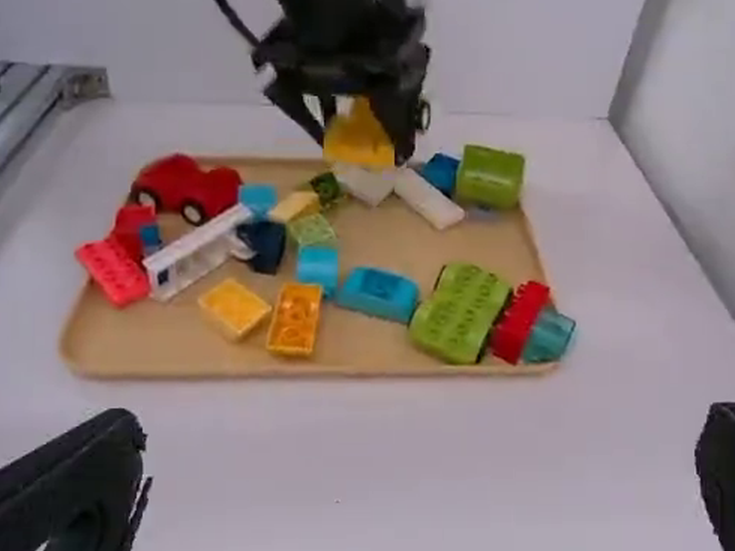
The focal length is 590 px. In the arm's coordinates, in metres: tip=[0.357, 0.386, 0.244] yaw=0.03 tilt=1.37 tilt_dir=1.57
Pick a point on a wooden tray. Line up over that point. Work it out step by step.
Wooden tray: pixel (150, 340)
Spot straight below the gripper: below the picture
Error right in the picture ≈ -0.174 m
Error up in the picture ≈ 0.239 m
Picture right, in the arm's axes = (cos(yaw), sin(yaw)) = (cos(0.03), sin(0.03)) = (1.000, 0.030)
Picture up, in the arm's axes = (-sin(yaw), cos(yaw)) = (-0.030, 1.000)
Move = error right × picture right + error up × picture up = -0.174 × (1.000, 0.030) + 0.239 × (-0.030, 1.000) = (-0.181, 0.234) m
Target = tip + move = (0.357, 0.386) + (-0.181, 0.234) = (0.176, 0.620) m
Length of the move = √((-0.181)² + 0.234²) = 0.296 m
Already lined up (within 0.02 m)? 0.296 ≥ 0.02, so no
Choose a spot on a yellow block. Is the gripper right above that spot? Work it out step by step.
Yellow block: pixel (230, 305)
Spot straight below the gripper: below the picture
Error right in the picture ≈ -0.118 m
Error up in the picture ≈ 0.260 m
Picture right, in the arm's axes = (cos(yaw), sin(yaw)) = (cos(0.03), sin(0.03)) = (1.000, 0.030)
Picture up, in the arm's axes = (-sin(yaw), cos(yaw)) = (-0.030, 1.000)
Move = error right × picture right + error up × picture up = -0.118 × (1.000, 0.030) + 0.260 × (-0.030, 1.000) = (-0.126, 0.256) m
Target = tip + move = (0.357, 0.386) + (-0.126, 0.256) = (0.231, 0.642) m
Length of the move = √((-0.126)² + 0.256²) = 0.285 m
Lined up (within 0.02 m)? 0.285 ≥ 0.02, so no
